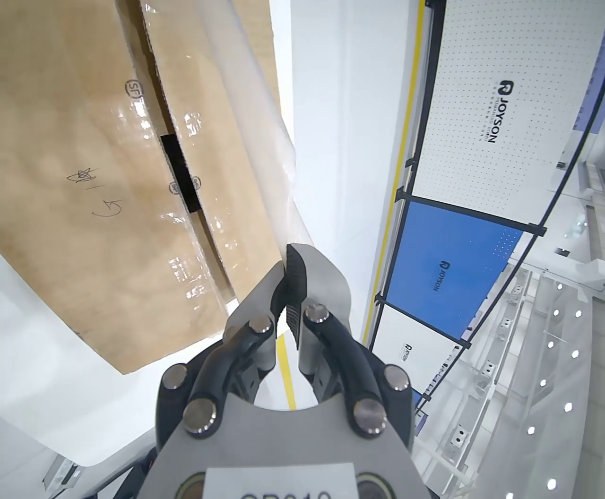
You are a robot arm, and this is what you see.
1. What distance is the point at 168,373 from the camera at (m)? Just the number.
0.069
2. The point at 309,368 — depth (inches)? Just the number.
3.3
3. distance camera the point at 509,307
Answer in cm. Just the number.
530.4
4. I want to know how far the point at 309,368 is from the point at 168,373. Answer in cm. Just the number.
4.7
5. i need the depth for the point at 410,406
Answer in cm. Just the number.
6.1
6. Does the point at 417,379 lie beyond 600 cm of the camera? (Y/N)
N
